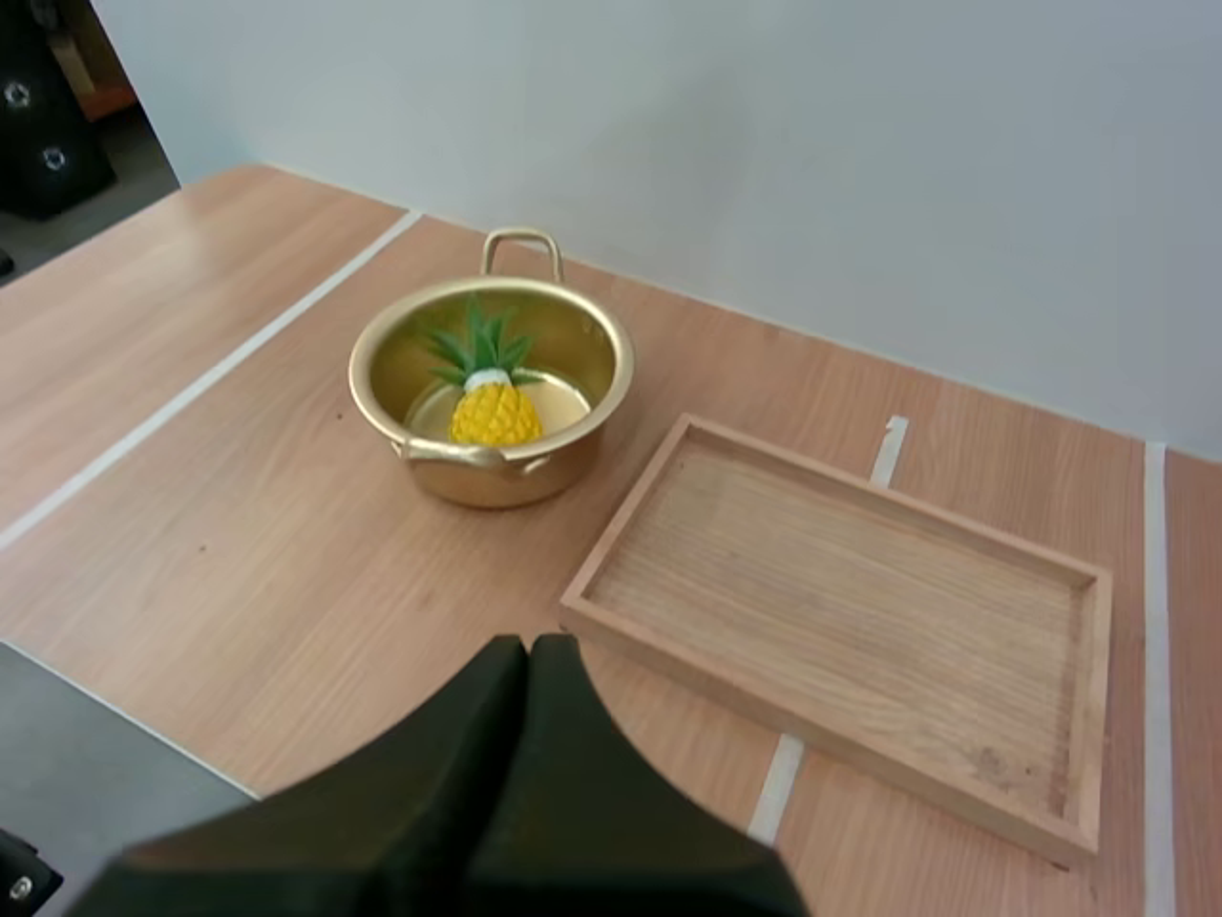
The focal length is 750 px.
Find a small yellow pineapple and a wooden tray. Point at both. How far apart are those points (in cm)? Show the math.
Small yellow pineapple: at (493, 405), depth ≈ 43.8 cm
Wooden tray: at (850, 619), depth ≈ 39.9 cm
Offset across the image ≈ 23.1 cm
Depth offset = 43.8 − 39.9 = 3.9 cm
Distance = √(offset across the image² + depth offset²) = √(23.1² + 3.9²) = 23.4 cm
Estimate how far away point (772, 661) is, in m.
0.381
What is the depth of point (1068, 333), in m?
0.482
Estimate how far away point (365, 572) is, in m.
0.420
